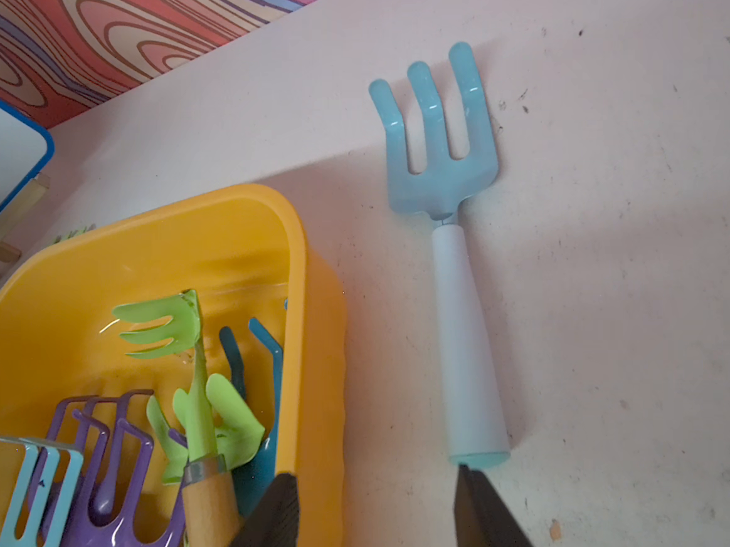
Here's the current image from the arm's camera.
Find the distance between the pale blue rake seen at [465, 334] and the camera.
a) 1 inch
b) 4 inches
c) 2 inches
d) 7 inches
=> d
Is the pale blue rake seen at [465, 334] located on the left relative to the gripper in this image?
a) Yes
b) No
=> b
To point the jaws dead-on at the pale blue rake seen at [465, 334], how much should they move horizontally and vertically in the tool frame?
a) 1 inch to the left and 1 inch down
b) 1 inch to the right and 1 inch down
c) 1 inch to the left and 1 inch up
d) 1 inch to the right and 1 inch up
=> b
